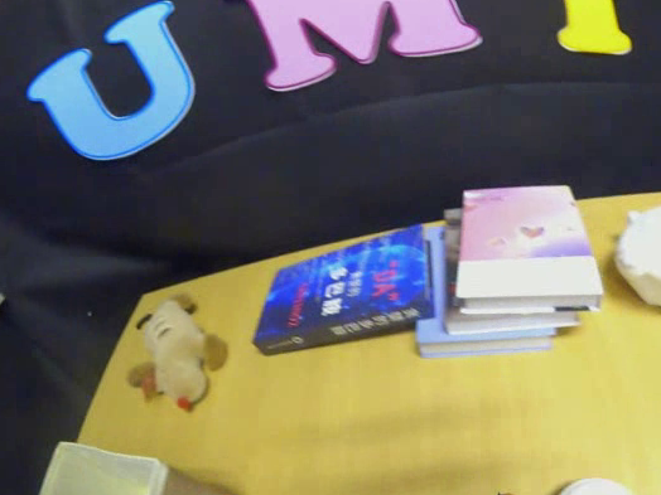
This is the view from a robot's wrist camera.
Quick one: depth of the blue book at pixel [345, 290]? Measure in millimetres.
564 millimetres
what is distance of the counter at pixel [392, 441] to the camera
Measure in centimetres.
39.3 centimetres
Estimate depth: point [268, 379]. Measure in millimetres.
543 millimetres
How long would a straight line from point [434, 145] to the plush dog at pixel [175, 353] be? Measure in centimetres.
57.7 centimetres
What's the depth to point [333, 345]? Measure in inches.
21.8 inches
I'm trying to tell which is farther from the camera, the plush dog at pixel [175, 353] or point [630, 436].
the plush dog at pixel [175, 353]
